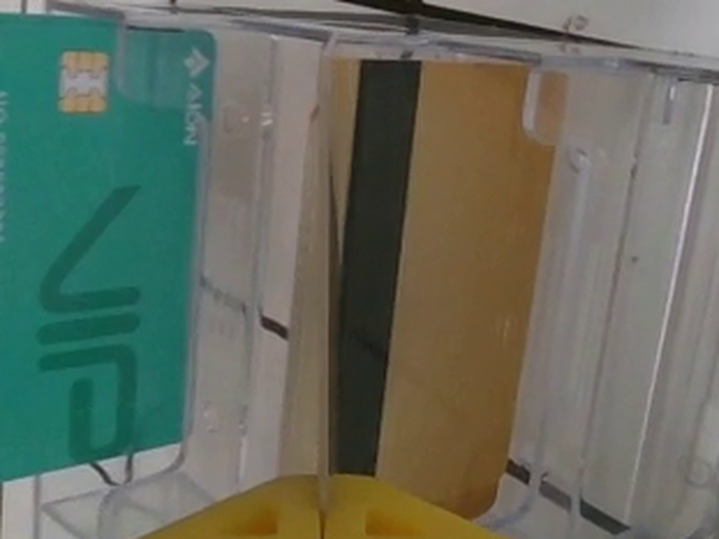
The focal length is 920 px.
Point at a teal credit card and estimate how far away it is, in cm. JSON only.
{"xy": [61, 133], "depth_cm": 16.1}
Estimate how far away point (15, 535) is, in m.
0.422
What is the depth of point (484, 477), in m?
0.184
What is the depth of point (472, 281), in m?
0.165
